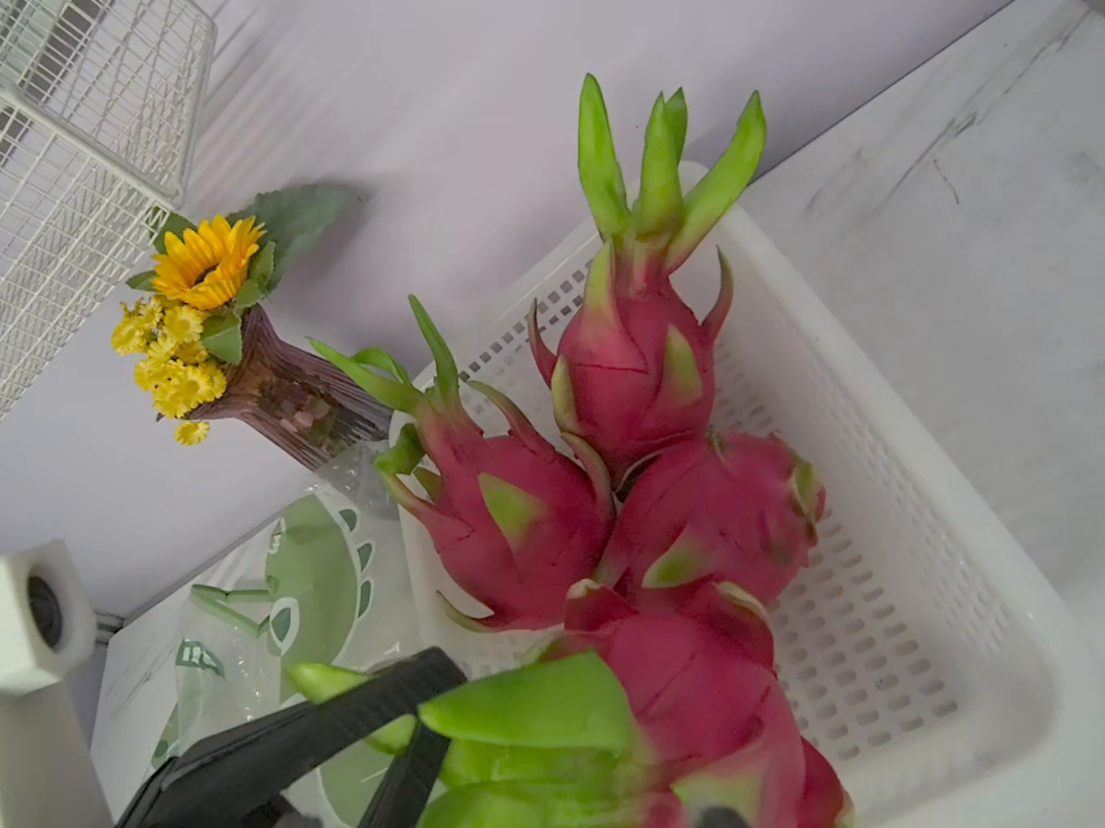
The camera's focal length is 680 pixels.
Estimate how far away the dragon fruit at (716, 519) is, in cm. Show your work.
True size: about 9.8 cm
Opposite edges: (615, 524), (821, 515)
Size in the image = sqrt((821 - 615)^2 + (524 - 515)^2) = 206 px
Depth = focal length * true size / size in the image = 680 * 9.8 / 206 = 32.3 cm
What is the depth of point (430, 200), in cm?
50.1
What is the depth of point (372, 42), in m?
0.413
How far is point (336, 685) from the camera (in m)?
0.184
